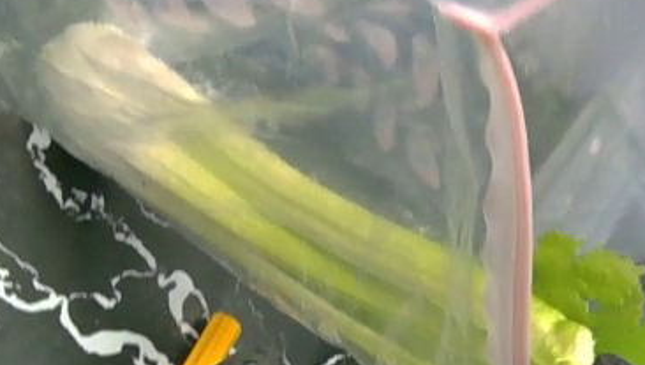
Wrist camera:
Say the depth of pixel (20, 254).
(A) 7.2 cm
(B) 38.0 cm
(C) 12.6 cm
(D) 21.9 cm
B
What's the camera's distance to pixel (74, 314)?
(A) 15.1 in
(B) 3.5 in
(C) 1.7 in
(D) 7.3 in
A
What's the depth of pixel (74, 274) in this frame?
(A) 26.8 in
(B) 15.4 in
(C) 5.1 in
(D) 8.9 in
B
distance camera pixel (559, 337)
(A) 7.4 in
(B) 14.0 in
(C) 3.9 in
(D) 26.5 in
A
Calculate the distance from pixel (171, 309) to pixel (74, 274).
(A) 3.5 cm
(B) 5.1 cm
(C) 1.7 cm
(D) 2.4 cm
B
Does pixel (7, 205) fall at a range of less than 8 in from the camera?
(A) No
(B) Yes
A
